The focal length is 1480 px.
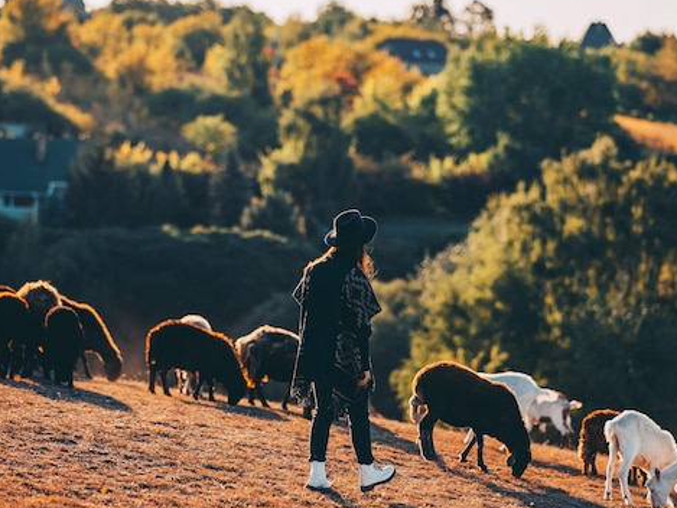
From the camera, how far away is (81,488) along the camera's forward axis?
45.9 ft

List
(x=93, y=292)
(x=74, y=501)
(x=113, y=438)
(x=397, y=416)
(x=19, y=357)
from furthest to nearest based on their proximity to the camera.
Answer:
(x=93, y=292) → (x=397, y=416) → (x=19, y=357) → (x=113, y=438) → (x=74, y=501)

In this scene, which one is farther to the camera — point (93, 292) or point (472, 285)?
point (93, 292)

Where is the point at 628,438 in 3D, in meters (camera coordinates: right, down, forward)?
(3.36, 2.13, 17.13)

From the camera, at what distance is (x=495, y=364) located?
48240 millimetres

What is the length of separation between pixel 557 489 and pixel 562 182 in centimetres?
4305

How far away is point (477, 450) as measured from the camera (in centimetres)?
1919

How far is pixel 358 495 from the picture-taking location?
1499 cm

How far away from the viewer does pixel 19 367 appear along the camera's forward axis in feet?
71.3

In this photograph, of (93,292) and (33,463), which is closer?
(33,463)

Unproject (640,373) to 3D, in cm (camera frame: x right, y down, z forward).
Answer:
(962, 380, 4718)

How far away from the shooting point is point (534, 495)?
54.0 ft

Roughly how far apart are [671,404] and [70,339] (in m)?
29.2

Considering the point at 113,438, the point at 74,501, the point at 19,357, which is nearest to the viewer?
the point at 74,501

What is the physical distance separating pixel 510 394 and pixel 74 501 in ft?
20.9

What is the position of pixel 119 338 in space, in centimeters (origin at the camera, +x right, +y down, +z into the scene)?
(-958, 369, 6443)

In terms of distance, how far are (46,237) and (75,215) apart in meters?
5.34

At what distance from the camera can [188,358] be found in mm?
22133

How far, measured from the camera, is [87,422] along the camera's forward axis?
17.2 meters

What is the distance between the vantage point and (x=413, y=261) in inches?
3090

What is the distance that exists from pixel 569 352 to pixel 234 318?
82.2ft

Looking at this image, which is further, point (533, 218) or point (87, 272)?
point (87, 272)

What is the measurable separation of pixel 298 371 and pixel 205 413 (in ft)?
18.1
